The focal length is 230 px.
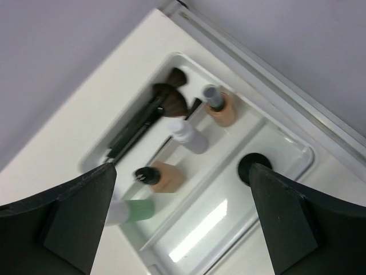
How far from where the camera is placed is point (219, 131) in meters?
0.350

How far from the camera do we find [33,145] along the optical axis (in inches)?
19.98

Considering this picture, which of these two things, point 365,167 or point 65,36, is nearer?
point 365,167

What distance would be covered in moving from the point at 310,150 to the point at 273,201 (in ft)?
0.631

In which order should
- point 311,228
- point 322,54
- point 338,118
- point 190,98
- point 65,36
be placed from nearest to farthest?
point 311,228, point 322,54, point 338,118, point 190,98, point 65,36

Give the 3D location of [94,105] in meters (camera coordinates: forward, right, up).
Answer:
(0.467, -0.180, 0.064)

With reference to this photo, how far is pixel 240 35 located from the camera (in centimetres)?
38.4

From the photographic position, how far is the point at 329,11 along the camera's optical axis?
0.685 feet

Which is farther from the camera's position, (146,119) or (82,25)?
(82,25)

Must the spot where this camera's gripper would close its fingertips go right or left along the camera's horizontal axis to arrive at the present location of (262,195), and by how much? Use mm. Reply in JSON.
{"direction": "right", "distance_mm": 45}

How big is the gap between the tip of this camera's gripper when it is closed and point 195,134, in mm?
145

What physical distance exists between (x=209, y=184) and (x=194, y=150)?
5.7 centimetres

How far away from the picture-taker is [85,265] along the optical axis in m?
0.106

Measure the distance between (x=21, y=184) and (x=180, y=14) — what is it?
1.650 ft

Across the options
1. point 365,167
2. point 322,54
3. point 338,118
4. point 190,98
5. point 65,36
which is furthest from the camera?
point 65,36

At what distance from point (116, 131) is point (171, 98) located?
0.115 metres

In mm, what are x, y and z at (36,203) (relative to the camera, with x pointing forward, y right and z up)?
(82, -53, -24)

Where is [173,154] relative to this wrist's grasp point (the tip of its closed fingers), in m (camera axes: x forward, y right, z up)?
(0.222, -0.012, -0.007)

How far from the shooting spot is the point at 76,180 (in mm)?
110

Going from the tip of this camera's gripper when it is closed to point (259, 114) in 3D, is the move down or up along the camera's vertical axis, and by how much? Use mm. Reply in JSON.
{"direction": "up", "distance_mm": 51}

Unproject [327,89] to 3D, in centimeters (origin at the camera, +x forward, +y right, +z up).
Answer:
(30.0, 19.7, 6.4)

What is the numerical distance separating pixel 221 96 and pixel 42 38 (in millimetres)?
353

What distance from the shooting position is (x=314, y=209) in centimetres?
7.5

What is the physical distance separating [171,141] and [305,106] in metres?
0.210

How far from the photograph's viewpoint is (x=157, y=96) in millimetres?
388

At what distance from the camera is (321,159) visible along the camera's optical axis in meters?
0.295

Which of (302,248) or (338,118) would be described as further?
(338,118)
